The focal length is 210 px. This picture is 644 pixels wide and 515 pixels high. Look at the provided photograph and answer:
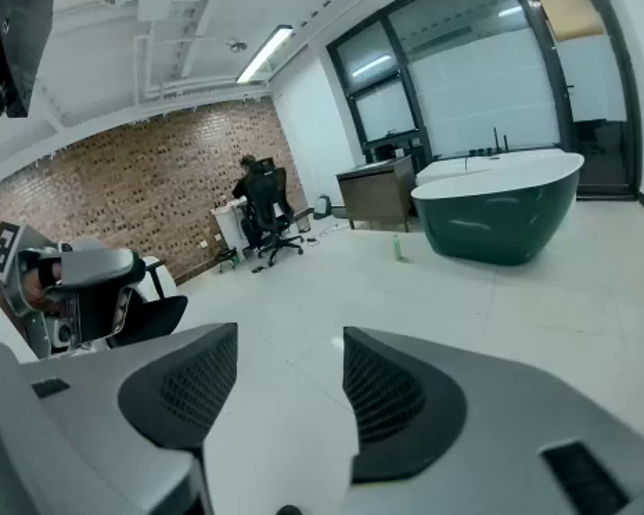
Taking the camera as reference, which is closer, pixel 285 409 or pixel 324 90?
pixel 285 409

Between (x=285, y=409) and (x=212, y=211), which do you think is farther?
(x=212, y=211)

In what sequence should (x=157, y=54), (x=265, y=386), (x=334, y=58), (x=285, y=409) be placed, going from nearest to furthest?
(x=285, y=409)
(x=265, y=386)
(x=157, y=54)
(x=334, y=58)

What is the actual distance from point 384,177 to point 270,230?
4.364 feet

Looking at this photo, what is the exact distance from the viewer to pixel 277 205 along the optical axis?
2224 mm

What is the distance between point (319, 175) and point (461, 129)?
2225 mm

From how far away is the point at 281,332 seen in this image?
1.407 meters

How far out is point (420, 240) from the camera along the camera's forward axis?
1.964m

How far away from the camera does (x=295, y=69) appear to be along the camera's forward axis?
2415mm

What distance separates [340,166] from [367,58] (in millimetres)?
1598

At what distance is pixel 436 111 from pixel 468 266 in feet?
6.140

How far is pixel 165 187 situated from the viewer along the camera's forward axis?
2258 millimetres

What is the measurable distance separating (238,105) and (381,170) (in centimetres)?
262.9

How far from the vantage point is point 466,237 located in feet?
4.378

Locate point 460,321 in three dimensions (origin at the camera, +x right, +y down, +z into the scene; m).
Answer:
(0.758, 0.366, 1.064)

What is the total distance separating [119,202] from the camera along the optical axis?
1888mm

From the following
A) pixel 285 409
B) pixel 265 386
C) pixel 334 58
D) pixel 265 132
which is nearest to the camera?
pixel 285 409

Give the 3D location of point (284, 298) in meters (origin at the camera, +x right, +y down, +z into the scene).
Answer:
(-0.312, 0.351, 1.763)

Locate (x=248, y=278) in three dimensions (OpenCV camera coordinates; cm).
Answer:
(-81.5, 25.4, 226.5)

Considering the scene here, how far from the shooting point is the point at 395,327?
3.931 feet

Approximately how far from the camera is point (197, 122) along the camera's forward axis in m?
2.335

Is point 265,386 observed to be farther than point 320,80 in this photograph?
No

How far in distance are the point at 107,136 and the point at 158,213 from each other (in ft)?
4.248
